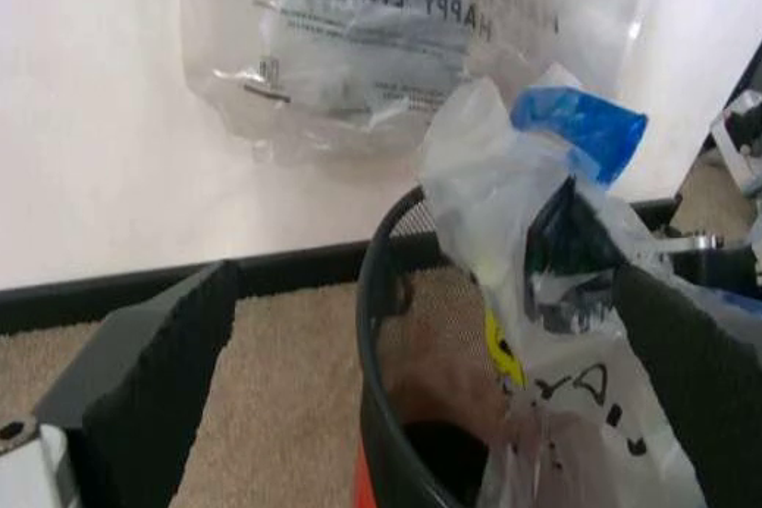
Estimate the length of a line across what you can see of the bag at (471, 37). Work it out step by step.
Actual size ~ 34.3 cm
Opposite edges: (184, 37), (635, 37)
Size in the image = 635 - 184 = 451 px
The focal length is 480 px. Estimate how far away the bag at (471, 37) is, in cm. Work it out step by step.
Depth = focal length * actual size / size in the image = 480 * 34.3 / 451 = 36.5 cm
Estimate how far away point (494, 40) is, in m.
0.41
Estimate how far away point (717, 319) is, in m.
0.09
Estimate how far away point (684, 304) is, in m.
0.10
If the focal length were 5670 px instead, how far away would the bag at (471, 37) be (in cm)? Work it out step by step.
Depth = focal length * actual size / size in the image = 5670 * 34.3 / 451 = 431.2 cm
